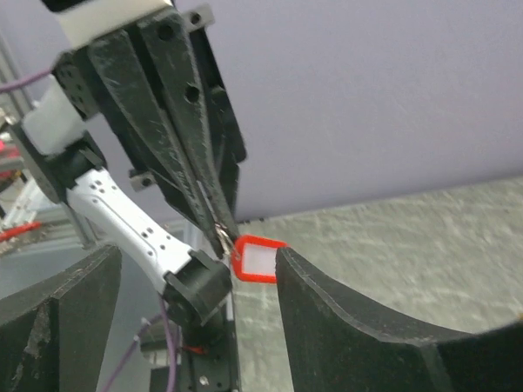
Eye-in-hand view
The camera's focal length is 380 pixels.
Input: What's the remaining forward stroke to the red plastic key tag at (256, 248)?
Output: 16 millimetres
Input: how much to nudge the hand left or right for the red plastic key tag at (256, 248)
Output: 27 millimetres right
